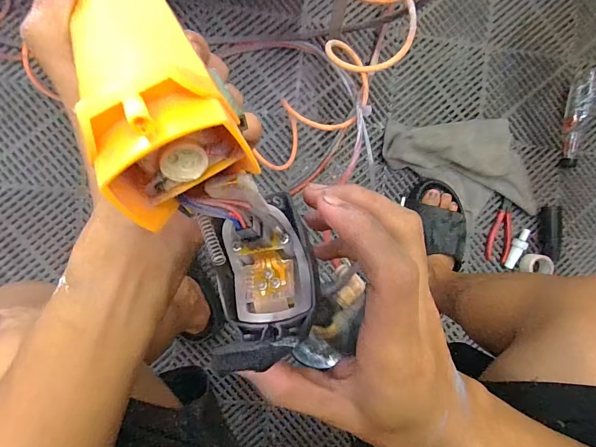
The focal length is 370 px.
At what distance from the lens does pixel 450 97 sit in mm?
757

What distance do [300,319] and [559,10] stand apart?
0.979 meters

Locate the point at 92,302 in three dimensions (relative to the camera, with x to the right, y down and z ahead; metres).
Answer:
(-0.103, 0.040, 0.197)

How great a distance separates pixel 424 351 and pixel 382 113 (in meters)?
0.678

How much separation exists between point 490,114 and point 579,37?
0.272 metres

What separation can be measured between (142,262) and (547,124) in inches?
34.51

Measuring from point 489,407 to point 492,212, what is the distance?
656 millimetres

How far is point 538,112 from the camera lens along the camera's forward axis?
2.504 ft

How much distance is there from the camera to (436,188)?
735mm

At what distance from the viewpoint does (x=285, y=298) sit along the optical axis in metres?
0.165

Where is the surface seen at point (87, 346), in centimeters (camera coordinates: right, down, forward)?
(-10.7, 6.3, 20.0)

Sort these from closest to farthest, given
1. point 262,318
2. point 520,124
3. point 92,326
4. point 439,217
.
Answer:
1. point 262,318
2. point 92,326
3. point 439,217
4. point 520,124

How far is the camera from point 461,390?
19.2 cm

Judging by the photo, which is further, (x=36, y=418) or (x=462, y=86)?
(x=462, y=86)

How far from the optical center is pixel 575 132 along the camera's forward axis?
74.4 cm

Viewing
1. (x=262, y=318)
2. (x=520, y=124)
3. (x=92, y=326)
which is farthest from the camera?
(x=520, y=124)

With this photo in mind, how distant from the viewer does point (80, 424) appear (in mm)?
208

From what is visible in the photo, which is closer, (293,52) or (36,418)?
(36,418)

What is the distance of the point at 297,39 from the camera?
0.753m

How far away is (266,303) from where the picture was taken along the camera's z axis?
0.547ft

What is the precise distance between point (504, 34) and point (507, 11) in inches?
1.94

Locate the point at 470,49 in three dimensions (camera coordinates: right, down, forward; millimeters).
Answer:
(370, -373, 758)

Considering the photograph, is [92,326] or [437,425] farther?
[92,326]
